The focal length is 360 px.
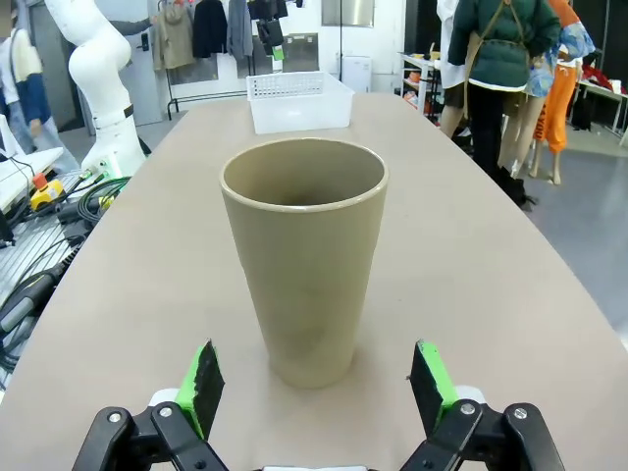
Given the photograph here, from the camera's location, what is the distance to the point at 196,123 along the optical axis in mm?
762

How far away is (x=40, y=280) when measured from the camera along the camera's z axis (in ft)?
1.561

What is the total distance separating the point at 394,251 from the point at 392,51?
394.3cm

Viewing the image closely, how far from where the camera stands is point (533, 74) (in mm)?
1604

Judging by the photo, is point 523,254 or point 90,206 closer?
point 523,254

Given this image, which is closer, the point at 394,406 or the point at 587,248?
the point at 394,406

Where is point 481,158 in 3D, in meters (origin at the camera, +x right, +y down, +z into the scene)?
(0.966, -0.531, 1.883)

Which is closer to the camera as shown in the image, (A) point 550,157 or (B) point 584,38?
(B) point 584,38

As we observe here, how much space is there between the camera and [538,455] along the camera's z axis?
0.222ft

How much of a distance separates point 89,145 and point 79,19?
322.3cm

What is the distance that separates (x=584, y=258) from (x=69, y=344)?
2.253 metres

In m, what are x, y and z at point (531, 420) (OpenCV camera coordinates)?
(0.061, 0.049, 0.079)

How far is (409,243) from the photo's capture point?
383 mm

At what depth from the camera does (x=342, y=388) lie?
9.78 inches

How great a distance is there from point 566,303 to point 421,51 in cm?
401.7

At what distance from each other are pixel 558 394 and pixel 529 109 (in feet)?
6.966

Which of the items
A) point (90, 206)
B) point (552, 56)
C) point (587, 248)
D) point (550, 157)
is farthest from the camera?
point (550, 157)

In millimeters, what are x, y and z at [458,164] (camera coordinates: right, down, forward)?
(239, -142, 553)

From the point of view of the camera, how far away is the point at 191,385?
106mm

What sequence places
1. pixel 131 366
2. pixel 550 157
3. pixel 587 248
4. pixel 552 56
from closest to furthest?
pixel 131 366, pixel 552 56, pixel 587 248, pixel 550 157

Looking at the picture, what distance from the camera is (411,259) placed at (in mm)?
361

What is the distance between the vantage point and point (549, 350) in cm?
25.8

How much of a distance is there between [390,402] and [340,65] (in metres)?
3.811
